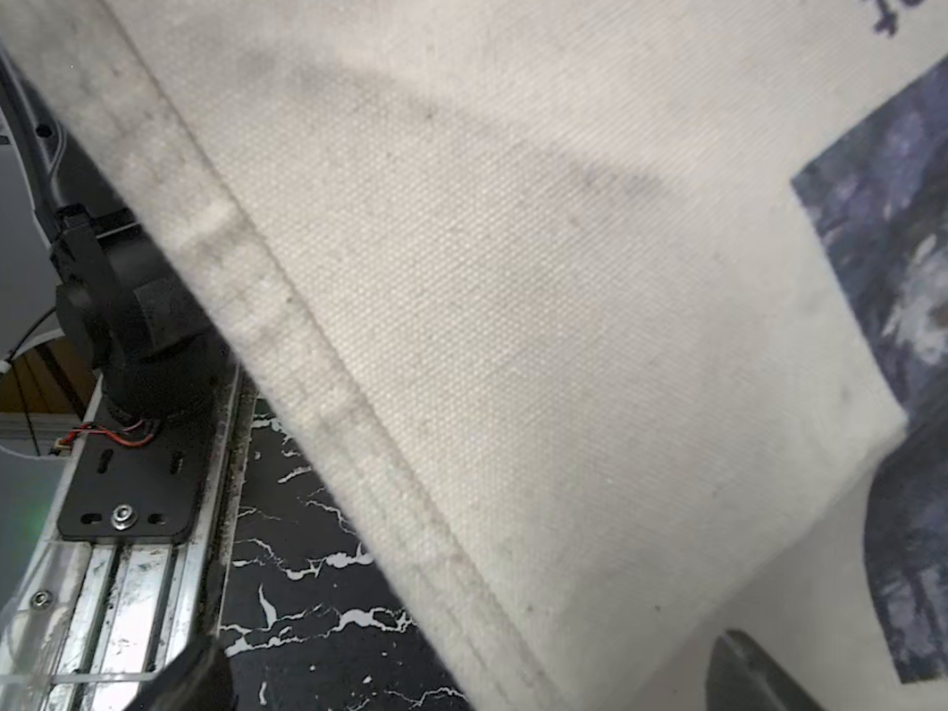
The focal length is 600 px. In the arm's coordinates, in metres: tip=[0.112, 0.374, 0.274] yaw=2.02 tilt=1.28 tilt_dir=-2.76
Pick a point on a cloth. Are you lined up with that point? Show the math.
Cloth: pixel (637, 128)
Spot straight below the gripper: (469, 675)
Offset right in the image ≈ 0.020 m
Offset up in the image ≈ 0.075 m
Image right, in the arm's axes = (cos(yaw), sin(yaw)) = (cos(2.02), sin(2.02)) = (-0.434, 0.901)
Image up, in the arm's axes = (-sin(yaw), cos(yaw)) = (-0.901, -0.434)
Move = offset right × image right + offset up × image up = 0.020 × (-0.434, 0.901) + 0.075 × (-0.901, -0.434) = (-0.076, -0.015) m
Goal = tip + move = (0.112, 0.374) + (-0.076, -0.015) = (0.036, 0.359) m
Length of the move = √((-0.076)² + (-0.015)²) = 0.077 m
Lined up (within 0.02 m)? 0.077 ≥ 0.02, so no
